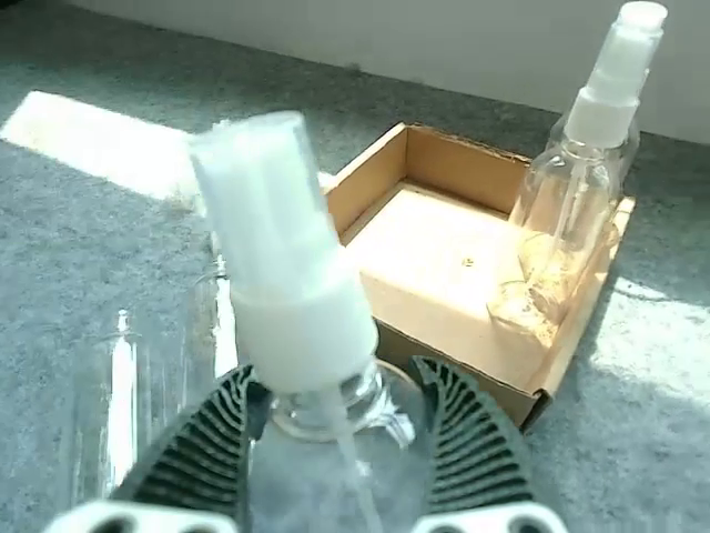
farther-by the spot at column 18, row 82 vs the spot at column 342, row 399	14.6 inches
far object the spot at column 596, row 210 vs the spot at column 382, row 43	the spot at column 382, row 43
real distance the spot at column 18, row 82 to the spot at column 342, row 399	20.9 inches
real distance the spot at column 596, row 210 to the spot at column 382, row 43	12.4 inches
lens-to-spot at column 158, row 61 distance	19.6 inches
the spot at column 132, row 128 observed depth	16.2 inches
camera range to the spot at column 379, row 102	17.4 inches
